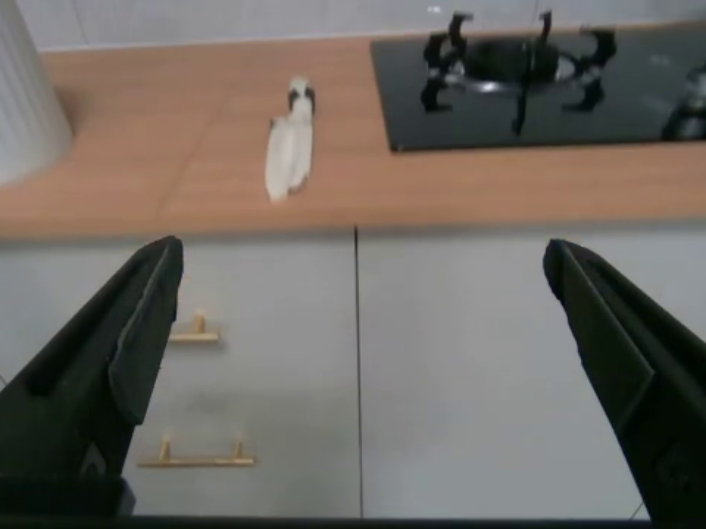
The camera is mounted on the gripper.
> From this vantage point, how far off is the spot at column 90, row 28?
841 mm
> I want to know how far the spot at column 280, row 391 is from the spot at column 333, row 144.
277 mm
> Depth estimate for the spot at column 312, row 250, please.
402 mm
